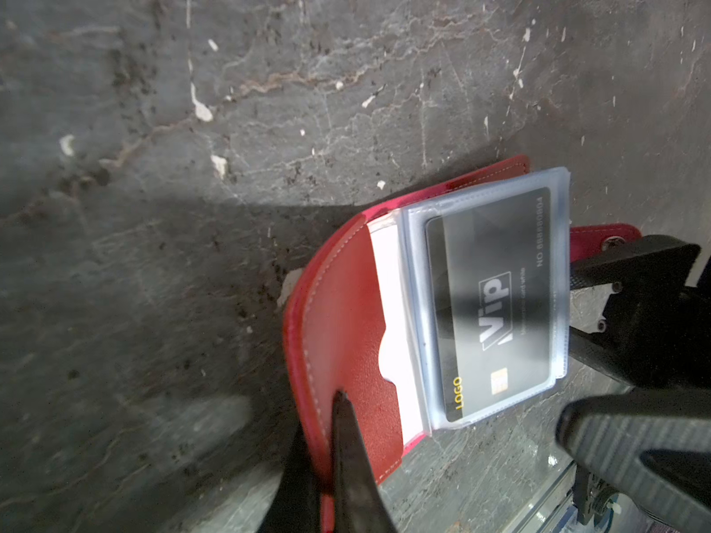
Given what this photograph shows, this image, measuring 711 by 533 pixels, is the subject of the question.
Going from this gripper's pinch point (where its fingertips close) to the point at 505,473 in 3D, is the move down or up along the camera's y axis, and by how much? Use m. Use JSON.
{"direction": "down", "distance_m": 0.079}

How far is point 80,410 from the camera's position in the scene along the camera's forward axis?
6.5cm

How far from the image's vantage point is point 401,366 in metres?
0.123

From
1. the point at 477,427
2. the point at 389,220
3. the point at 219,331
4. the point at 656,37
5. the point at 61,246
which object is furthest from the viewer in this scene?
the point at 656,37

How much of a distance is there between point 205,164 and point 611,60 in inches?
10.35

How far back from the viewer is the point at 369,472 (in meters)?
0.064

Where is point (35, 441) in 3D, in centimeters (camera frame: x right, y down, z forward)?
(-7.1, 3.6, 6.1)

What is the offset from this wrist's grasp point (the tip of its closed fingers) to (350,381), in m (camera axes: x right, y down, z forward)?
(0.007, -0.011, 0.006)

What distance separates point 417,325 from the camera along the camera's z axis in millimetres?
118

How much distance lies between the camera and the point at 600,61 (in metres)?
0.195

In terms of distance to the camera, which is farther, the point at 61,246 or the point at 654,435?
the point at 654,435

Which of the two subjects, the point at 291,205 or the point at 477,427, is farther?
the point at 477,427

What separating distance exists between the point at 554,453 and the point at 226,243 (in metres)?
0.300

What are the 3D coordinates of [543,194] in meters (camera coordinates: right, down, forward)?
(0.072, -0.026, 0.121)

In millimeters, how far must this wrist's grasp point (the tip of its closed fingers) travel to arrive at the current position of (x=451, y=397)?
61

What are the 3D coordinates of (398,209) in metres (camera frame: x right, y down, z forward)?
(0.015, -0.019, 0.108)

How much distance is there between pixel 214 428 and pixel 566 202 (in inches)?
5.86

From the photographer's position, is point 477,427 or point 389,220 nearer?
point 389,220

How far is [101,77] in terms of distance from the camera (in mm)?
57

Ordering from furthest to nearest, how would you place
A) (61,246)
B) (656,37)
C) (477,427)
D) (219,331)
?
(656,37) > (477,427) > (219,331) > (61,246)

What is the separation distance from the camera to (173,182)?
0.224 feet

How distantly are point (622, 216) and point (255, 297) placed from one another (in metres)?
0.309

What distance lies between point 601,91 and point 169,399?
279 millimetres

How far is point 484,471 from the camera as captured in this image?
19.1cm

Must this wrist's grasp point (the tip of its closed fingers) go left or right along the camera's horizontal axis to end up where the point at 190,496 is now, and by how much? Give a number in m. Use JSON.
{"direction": "left", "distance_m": 0.038}

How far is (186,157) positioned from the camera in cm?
6.9

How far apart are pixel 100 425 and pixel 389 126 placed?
0.379ft
